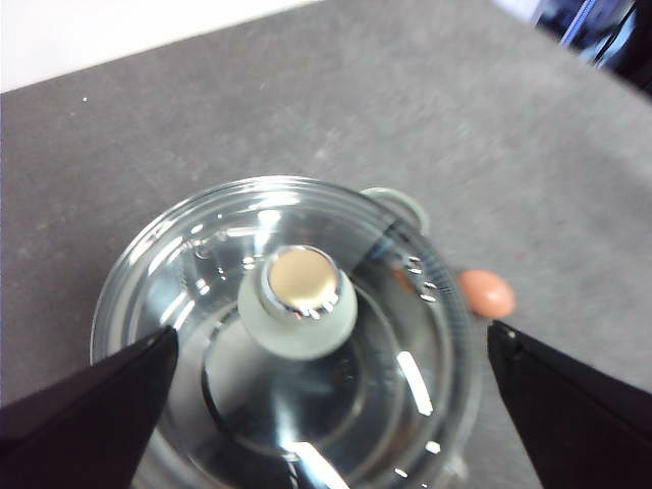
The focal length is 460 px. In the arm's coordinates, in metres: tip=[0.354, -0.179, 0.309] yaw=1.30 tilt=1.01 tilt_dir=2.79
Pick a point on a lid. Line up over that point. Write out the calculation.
Lid: pixel (280, 327)
Where the gripper would land: below the picture
Offset right in the picture ≈ -0.016 m
Offset up in the picture ≈ 0.062 m
Picture right, in the arm's axes = (cos(yaw), sin(yaw)) = (cos(1.30), sin(1.30)) = (0.267, 0.964)
Picture up, in the arm's axes = (-sin(yaw), cos(yaw)) = (-0.964, 0.267)
Move = offset right × picture right + offset up × picture up = -0.016 × (0.267, 0.964) + 0.062 × (-0.964, 0.267) = (-0.064, 0.001) m
Goal = tip + move = (0.354, -0.179) + (-0.064, 0.001) = (0.290, -0.178) m
Length of the move = √((-0.064)² + 0.001²) = 0.064 m
Lined up before the move (within 0.02 m)? 0.064 ≥ 0.02, so no
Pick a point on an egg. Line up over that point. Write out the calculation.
Egg: pixel (485, 292)
Where the gripper would land: below the picture
Offset right in the picture ≈ 0.189 m
Offset up in the picture ≈ 0.187 m
Picture right, in the arm's axes = (cos(yaw), sin(yaw)) = (cos(1.30), sin(1.30)) = (0.267, 0.964)
Picture up, in the arm's axes = (-sin(yaw), cos(yaw)) = (-0.964, 0.267)
Move = offset right × picture right + offset up × picture up = 0.189 × (0.267, 0.964) + 0.187 × (-0.964, 0.267) = (-0.130, 0.232) m
Goal = tip + move = (0.354, -0.179) + (-0.130, 0.232) = (0.224, 0.053) m
Length of the move = √((-0.130)² + 0.232²) = 0.266 m
Lined up before the move (within 0.02 m)? 0.266 ≥ 0.02, so no
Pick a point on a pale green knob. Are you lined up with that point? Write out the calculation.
Pale green knob: pixel (300, 302)
Where the gripper would land: below the picture
Offset right in the picture ≈ -0.007 m
Offset up in the picture ≈ 0.069 m
Picture right, in the arm's axes = (cos(yaw), sin(yaw)) = (cos(1.30), sin(1.30)) = (0.267, 0.964)
Picture up, in the arm's axes = (-sin(yaw), cos(yaw)) = (-0.964, 0.267)
Move = offset right × picture right + offset up × picture up = -0.007 × (0.267, 0.964) + 0.069 × (-0.964, 0.267) = (-0.068, 0.012) m
Goal = tip + move = (0.354, -0.179) + (-0.068, 0.012) = (0.286, -0.167) m
Length of the move = √((-0.068)² + 0.012²) = 0.069 m
Lined up (within 0.02 m)? 0.069 ≥ 0.02, so no
